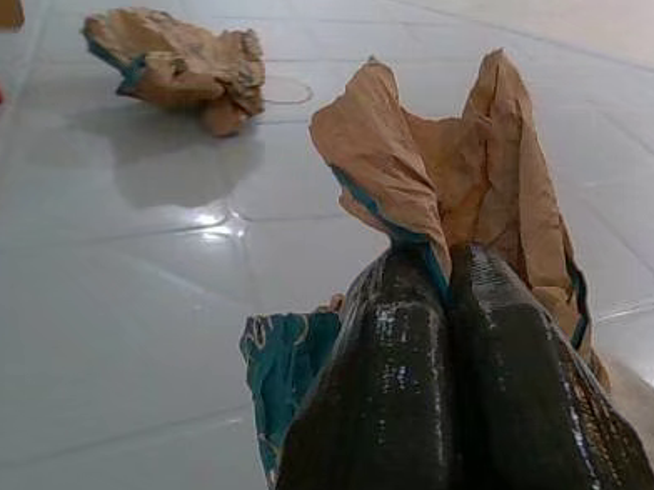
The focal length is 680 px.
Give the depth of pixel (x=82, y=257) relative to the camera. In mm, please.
About 289 mm.
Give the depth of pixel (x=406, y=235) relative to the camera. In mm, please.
About 99 mm.
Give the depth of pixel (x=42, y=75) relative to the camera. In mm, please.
About 442 mm.
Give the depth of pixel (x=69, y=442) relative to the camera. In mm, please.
About 214 mm.
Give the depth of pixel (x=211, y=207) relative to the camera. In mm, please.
About 338 mm.
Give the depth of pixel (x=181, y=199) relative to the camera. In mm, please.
About 340 mm.
